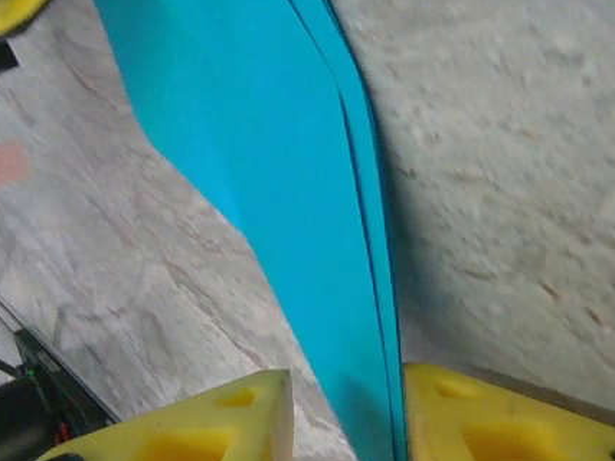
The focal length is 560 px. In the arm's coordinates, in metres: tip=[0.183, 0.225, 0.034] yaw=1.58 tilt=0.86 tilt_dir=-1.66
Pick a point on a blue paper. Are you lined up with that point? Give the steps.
Blue paper: at (241, 100)
Going straight down, the gripper lands at: (429, 340)
Offset right in the picture ≈ -0.052 m
Offset up in the picture ≈ 0.039 m
Picture right, in the arm's axes = (cos(yaw), sin(yaw)) = (cos(1.58), sin(1.58)) = (-0.009, 1.000)
Picture up, in the arm's axes = (-sin(yaw), cos(yaw)) = (-1.000, -0.009)
Move = offset right × picture right + offset up × picture up = -0.052 × (-0.009, 1.000) + 0.039 × (-1.000, -0.009) = (-0.039, -0.052) m
Goal = tip + move = (0.183, 0.225) + (-0.039, -0.052) = (0.144, 0.173) m
Distance to move = √((-0.039)² + (-0.052)²) = 0.065 m
Lined up (within 0.02 m)? 0.065 ≥ 0.02, so no
